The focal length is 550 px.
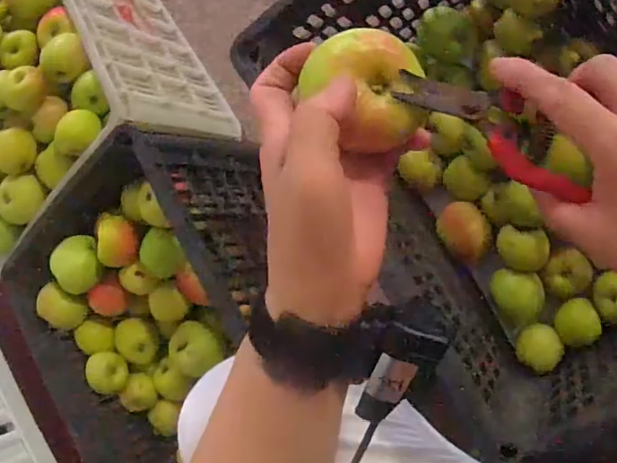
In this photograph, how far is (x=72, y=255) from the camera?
2.369 feet

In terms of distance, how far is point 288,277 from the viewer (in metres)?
0.257

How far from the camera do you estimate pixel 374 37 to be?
26.0 cm

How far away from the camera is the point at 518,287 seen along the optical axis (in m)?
0.646

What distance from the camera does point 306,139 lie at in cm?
23.6

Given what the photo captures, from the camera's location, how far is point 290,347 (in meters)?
0.271

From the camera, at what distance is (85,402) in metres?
0.746

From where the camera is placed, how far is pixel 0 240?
0.755 meters

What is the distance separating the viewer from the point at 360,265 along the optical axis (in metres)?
0.272
